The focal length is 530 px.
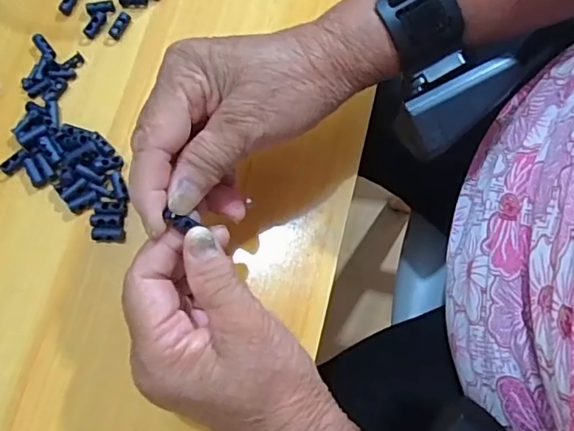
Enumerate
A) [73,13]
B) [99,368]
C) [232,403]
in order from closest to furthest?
[232,403] → [99,368] → [73,13]

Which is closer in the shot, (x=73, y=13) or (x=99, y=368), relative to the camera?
(x=99, y=368)

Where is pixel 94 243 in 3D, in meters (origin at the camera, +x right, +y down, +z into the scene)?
(-0.119, 0.017, 0.332)

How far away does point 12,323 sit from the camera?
0.32m

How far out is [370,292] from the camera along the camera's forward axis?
2.678 ft

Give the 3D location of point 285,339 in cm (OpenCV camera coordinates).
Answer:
(-0.1, 5.8, 24.9)

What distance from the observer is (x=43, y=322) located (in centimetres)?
32.3

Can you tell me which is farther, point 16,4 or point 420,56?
point 16,4

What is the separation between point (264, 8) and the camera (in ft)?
1.22

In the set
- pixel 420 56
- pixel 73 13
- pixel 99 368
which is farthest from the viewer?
pixel 73 13

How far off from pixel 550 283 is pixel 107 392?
0.24 metres

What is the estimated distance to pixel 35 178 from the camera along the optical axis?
1.110 feet

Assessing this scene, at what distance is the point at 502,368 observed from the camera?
26.5 cm

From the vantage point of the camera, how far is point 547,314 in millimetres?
222

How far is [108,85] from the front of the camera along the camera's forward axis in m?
0.36

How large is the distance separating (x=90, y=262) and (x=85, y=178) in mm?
52

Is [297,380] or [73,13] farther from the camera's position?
[73,13]

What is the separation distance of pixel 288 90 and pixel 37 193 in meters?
0.19

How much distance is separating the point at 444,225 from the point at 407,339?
104 millimetres

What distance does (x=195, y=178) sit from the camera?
0.26 metres

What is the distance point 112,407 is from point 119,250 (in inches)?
3.57

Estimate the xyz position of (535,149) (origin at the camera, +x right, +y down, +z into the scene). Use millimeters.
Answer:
(133, -35, 278)

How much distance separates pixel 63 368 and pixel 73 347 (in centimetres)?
1.3
